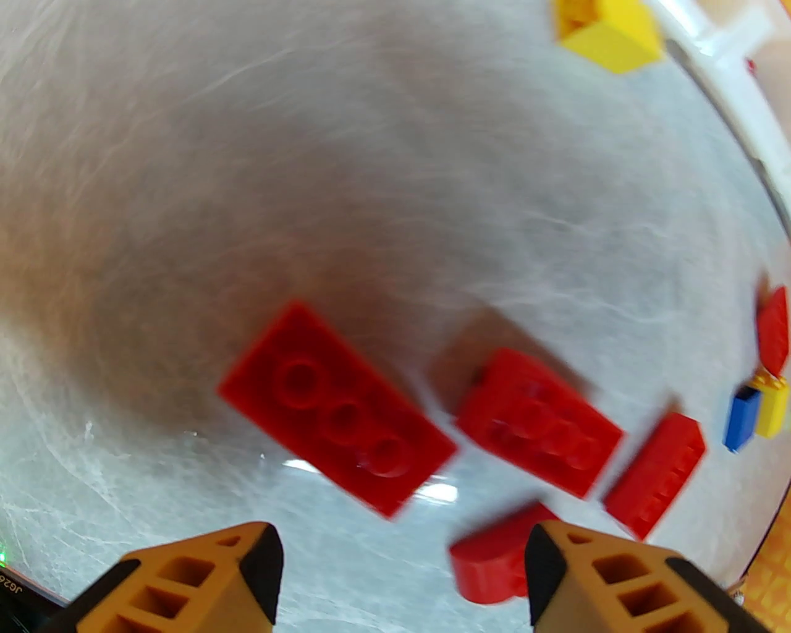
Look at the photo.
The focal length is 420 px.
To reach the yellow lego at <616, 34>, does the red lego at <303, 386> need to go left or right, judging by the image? right
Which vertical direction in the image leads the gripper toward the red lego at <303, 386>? up
